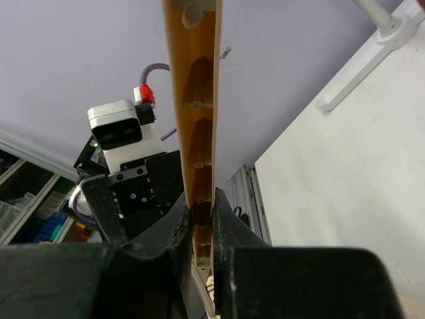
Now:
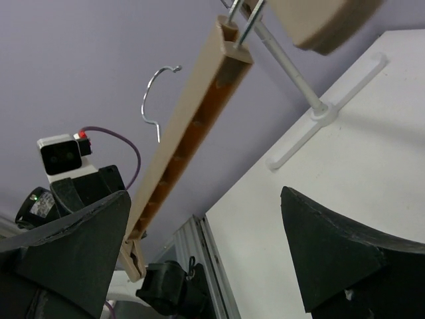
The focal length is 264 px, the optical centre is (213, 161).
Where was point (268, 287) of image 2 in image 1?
[307, 243]
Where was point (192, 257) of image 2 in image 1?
[239, 207]
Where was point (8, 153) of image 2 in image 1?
[68, 116]
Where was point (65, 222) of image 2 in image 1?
on the gripper
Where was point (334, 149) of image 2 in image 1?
[403, 81]
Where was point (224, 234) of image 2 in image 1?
[270, 185]
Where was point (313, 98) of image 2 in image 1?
[380, 13]
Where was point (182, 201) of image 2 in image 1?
[230, 151]
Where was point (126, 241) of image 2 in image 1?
moved
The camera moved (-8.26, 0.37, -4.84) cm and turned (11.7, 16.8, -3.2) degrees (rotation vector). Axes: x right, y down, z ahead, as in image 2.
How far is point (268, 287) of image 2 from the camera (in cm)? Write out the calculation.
In image 1: (307, 243)
Lens distortion: small
Without the rotation = (307, 243) rotated by (-11.7, -16.8, 3.2) degrees = (224, 304)
Parallax in x = 224 - 268 = -44 px
Pixels from centre = 224 - 213 = 11 px
Depth = (focal length * move right - pixels from centre * move ahead) / parallax = (264 * (-8.26) - 11 * (-4.84)) / (-44) = (-2180.64 - (-53.24)) / (-44) = -2127.4 / (-44) = 48.4 cm
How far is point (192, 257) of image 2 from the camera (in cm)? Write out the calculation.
In image 1: (239, 207)
Lens distortion: small
Without the rotation = (239, 207) rotated by (-11.7, -16.8, 3.2) degrees = (155, 266)
Parallax in x = 155 - 192 = -37 px
Pixels from centre = 155 - 213 = -58 px
Depth = (focal length * move right - pixels from centre * move ahead) / parallax = (264 * (-8.26) - (-58) * (-4.84)) / (-37) = (-2180.64 - 280.72) / (-37) = -2461.36 / (-37) = 66.5 cm
